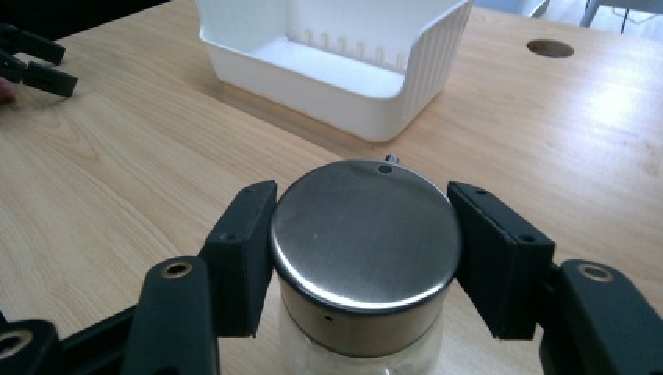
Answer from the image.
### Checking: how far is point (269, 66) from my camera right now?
28.1 cm.

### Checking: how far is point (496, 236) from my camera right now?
7.2 cm.

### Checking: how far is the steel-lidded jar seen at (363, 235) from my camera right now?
7.5 cm.

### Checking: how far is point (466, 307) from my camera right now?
18.5 cm.

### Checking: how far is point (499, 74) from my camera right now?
35.4 cm.

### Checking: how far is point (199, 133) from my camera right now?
30.3 cm.

